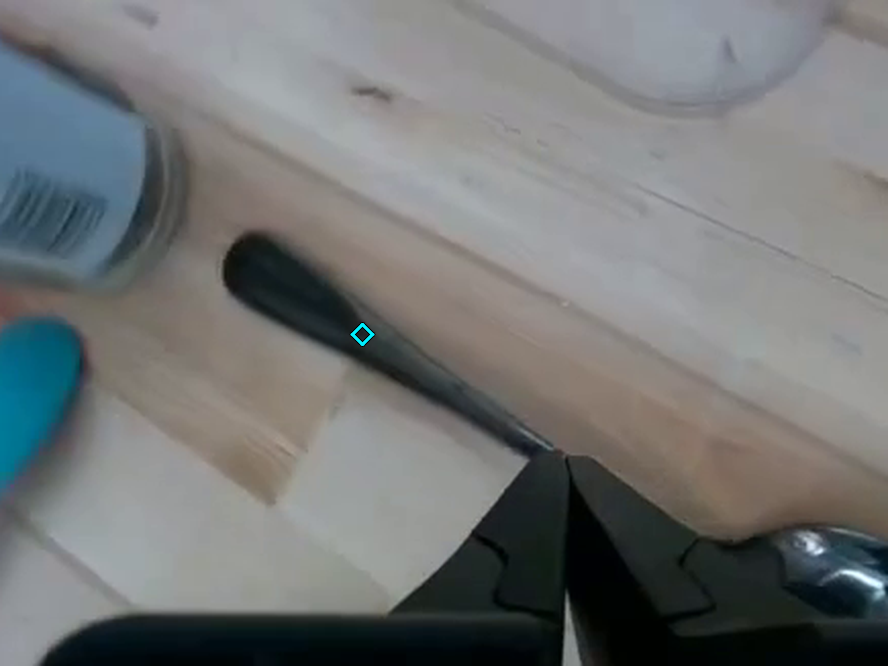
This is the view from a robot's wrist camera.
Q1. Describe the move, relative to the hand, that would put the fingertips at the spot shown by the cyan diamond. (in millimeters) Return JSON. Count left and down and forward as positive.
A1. {"left_mm": 45, "down_mm": -7, "forward_mm": 58}

